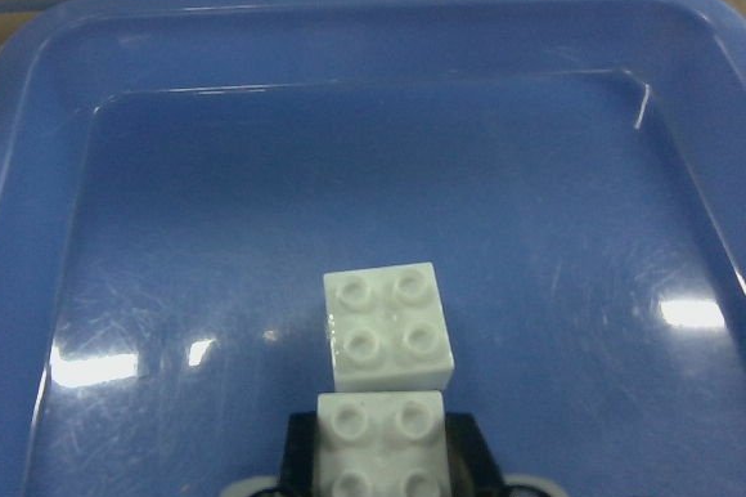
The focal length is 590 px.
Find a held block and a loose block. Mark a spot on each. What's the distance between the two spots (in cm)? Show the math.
Held block: pixel (383, 461), depth: about 14.3 cm
Loose block: pixel (386, 325), depth: about 16.2 cm
Gap across the image: about 3.0 cm
Depth gap = 16.2 - 14.3 = 1.9 cm
Total distance = sqrt(gap across the image^2 + depth gap^2) = sqrt(3.0^2 + 1.9^2) = 3.6 cm
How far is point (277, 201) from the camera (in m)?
0.21
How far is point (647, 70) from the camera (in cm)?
23.4
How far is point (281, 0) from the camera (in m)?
0.22
